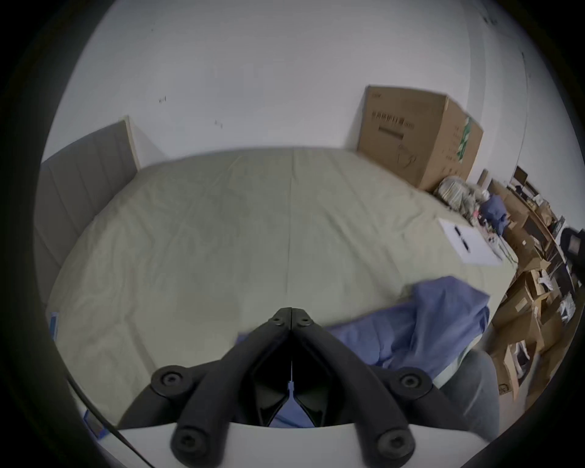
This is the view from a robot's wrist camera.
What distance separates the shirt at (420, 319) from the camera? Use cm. 21.8
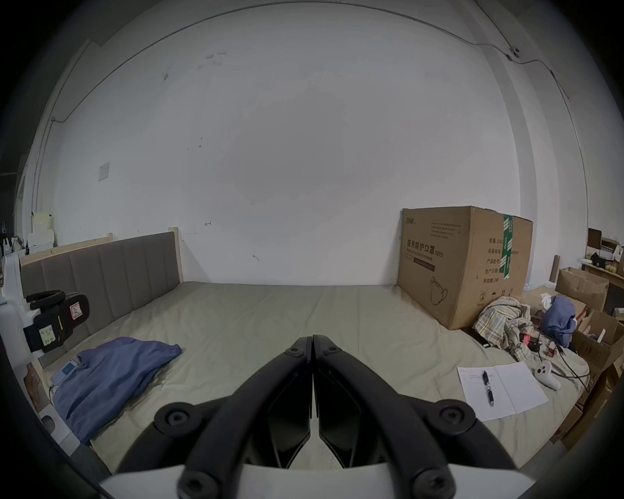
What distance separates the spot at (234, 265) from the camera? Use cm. 119.3
